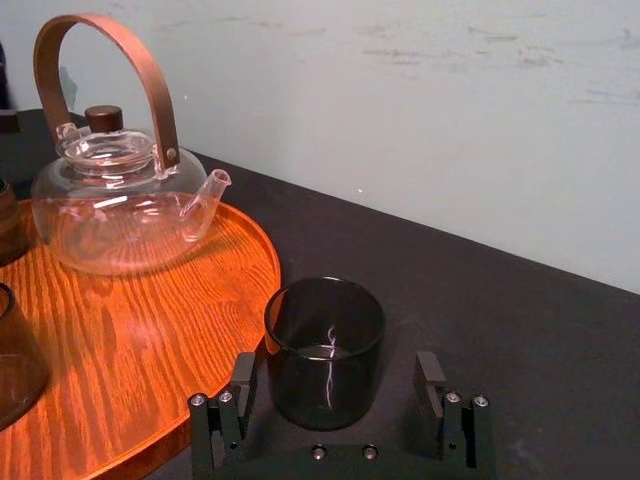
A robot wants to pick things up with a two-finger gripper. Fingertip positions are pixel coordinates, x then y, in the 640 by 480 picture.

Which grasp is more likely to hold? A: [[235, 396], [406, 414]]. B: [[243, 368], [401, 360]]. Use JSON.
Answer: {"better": "B", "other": "slips"}

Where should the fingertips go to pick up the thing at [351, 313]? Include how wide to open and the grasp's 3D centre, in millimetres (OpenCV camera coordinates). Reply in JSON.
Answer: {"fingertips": [[248, 348], [398, 357]], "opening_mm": 87, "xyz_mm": [0, 62, 228]}

